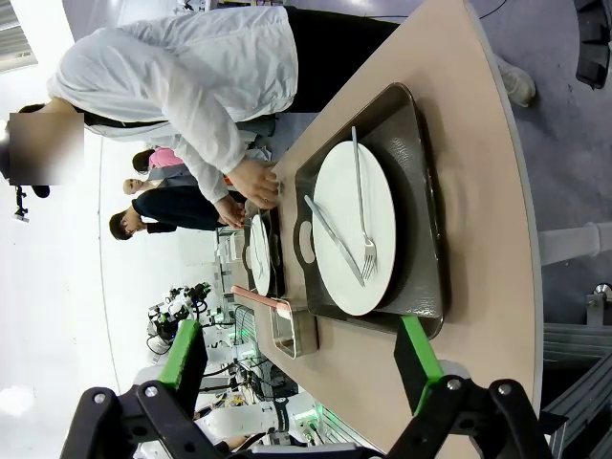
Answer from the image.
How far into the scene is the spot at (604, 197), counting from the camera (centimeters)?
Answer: Maybe 74.4 cm.
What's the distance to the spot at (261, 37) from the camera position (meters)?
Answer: Looks like 0.668 m.
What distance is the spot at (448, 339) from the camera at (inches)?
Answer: Around 13.8 in.
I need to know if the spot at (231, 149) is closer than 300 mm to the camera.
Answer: No
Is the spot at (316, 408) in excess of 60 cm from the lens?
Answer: Yes
